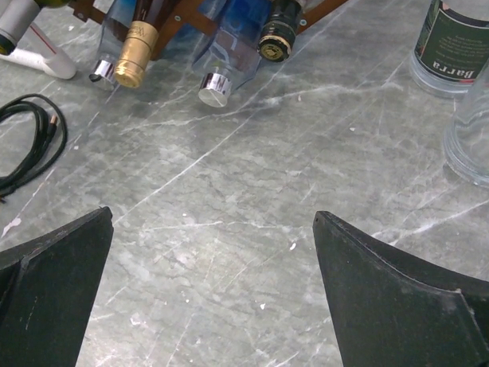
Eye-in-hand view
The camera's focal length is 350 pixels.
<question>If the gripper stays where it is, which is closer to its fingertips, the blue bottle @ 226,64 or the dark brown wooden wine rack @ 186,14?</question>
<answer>the blue bottle</answer>
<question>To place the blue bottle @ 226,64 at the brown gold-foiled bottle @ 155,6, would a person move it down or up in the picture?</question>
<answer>up</answer>
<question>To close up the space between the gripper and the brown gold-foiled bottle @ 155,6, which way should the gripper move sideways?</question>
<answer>left</answer>
